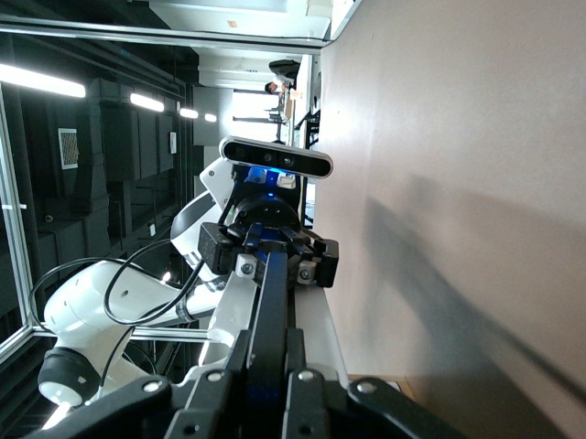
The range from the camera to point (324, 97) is 1.247 meters.
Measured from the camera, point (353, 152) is 0.720 meters away.
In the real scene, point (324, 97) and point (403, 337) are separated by 1.012 meters, point to point.
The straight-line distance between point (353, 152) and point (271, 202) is 0.440 meters.
